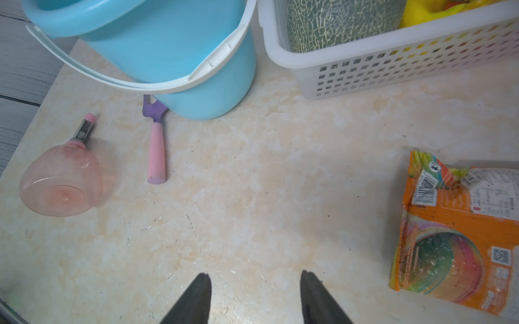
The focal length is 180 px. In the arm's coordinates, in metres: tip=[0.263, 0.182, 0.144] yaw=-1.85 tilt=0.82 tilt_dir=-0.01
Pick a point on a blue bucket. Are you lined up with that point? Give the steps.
Blue bucket: pixel (159, 38)
Spot straight below the gripper: (286, 253)
Offset right in the image ≈ -0.083 m
Offset up in the image ≈ 0.166 m
Image right, in the arm's axes = (cos(yaw), sin(yaw)) = (cos(-1.85), sin(-1.85)) = (-0.276, -0.961)
Image up, in the arm's axes = (-sin(yaw), cos(yaw)) = (0.961, -0.276)
Move = offset right × image right + offset up × image up = -0.083 × (-0.276, -0.961) + 0.166 × (0.961, -0.276) = (0.182, 0.034) m
Target = tip + move = (0.263, 0.182) + (0.182, 0.034) = (0.445, 0.216) m
Distance to move = √(0.182² + 0.034²) = 0.185 m
Lined up (within 0.02 m)? 0.185 ≥ 0.02, so no
